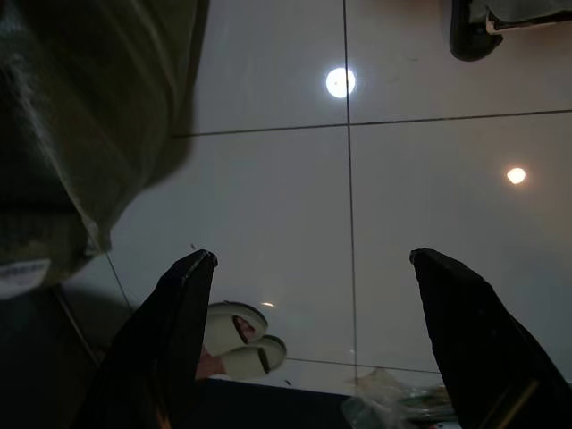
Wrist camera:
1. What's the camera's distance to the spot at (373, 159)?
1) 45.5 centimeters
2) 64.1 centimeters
2
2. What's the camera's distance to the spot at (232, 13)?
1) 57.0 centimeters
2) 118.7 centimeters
1
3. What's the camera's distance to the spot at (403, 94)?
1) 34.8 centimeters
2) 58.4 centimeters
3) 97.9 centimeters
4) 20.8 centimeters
2
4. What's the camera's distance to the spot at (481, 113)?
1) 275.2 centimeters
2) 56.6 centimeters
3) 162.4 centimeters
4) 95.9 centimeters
2
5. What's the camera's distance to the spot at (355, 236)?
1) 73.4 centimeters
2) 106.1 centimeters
1
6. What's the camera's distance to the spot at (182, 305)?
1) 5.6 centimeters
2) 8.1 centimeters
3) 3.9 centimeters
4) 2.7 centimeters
2
